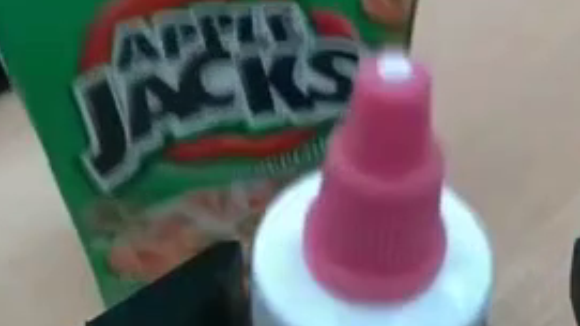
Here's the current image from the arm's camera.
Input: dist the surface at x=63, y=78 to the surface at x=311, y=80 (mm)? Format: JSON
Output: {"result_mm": 45}
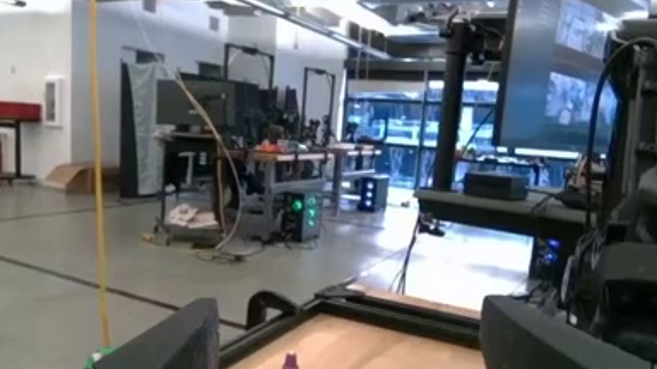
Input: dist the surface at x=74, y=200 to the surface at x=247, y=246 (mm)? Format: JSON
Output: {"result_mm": 2445}
